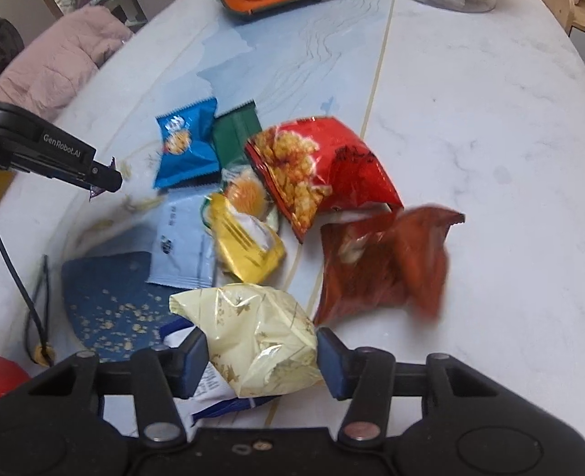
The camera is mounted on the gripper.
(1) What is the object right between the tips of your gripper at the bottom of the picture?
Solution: It is a crumpled, shiny pale yellow packet.
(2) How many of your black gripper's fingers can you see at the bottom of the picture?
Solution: Two fingers.
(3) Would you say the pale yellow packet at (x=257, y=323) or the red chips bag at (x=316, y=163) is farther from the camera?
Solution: The red chips bag.
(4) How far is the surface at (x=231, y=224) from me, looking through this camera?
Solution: 217 mm.
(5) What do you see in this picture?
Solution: I see my black gripper at a crumpled pale yellow packet, with a group of colourful packets lying beyond it on a pale patterned surface.
